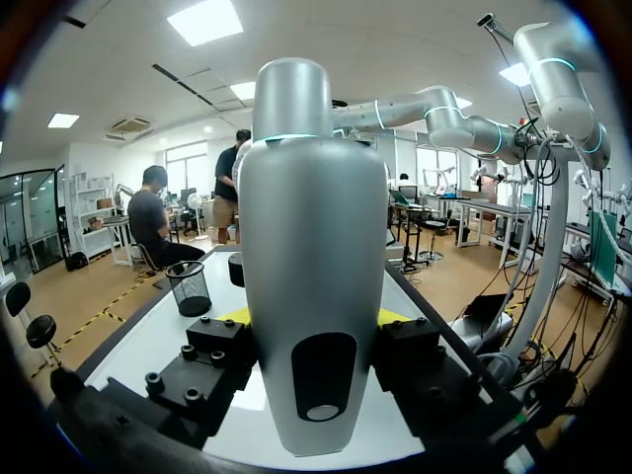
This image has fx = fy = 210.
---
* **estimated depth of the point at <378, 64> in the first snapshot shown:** 2.02 m
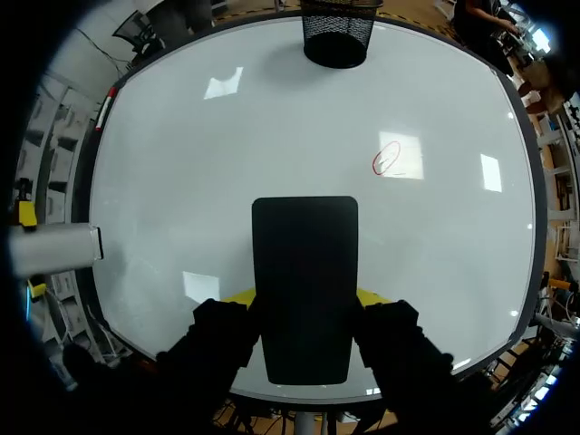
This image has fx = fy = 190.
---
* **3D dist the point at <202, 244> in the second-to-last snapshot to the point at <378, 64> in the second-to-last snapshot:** 4.18 m
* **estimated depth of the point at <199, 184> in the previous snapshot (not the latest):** 5.17 m
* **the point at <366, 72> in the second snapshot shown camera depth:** 0.17 m
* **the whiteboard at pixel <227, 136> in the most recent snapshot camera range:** 0.18 m
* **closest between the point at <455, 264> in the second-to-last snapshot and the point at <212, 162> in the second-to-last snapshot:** the point at <455, 264> in the second-to-last snapshot
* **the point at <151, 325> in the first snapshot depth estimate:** 0.29 m
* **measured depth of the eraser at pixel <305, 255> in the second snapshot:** 0.08 m
